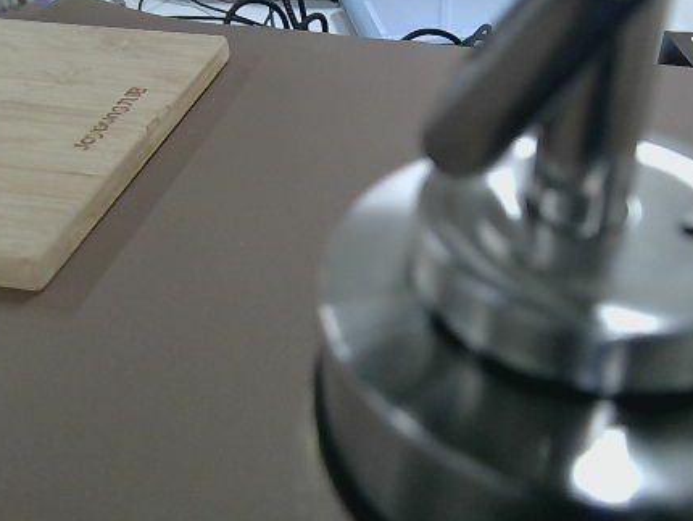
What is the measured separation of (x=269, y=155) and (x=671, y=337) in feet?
0.992

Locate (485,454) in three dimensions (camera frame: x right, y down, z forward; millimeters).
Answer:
(24, 33, 127)

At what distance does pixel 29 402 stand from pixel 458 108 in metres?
0.212

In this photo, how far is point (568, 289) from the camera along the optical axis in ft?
0.427

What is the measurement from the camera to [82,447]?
257 mm

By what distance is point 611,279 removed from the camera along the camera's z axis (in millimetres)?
130

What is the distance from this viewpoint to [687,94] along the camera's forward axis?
0.452m

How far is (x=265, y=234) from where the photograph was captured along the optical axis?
346 mm

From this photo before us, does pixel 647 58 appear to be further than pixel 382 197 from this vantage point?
No

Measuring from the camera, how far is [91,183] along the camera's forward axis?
351mm

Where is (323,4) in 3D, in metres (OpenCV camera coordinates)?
(-0.027, -0.299, 0.856)

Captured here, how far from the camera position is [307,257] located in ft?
1.091

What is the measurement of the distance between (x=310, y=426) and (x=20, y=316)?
0.130m

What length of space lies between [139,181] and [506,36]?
29.7 centimetres

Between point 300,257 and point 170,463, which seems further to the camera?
point 300,257

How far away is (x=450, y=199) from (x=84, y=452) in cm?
16.8

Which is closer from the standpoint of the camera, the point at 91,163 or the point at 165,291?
the point at 165,291

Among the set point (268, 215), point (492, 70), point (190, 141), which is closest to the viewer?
point (492, 70)

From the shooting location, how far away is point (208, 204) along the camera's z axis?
1.201 feet

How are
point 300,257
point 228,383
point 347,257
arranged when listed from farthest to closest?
point 300,257
point 228,383
point 347,257

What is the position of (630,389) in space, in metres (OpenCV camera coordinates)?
(0.049, 0.022, 0.126)

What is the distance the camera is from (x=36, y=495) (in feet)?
0.797

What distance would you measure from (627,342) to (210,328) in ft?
0.667
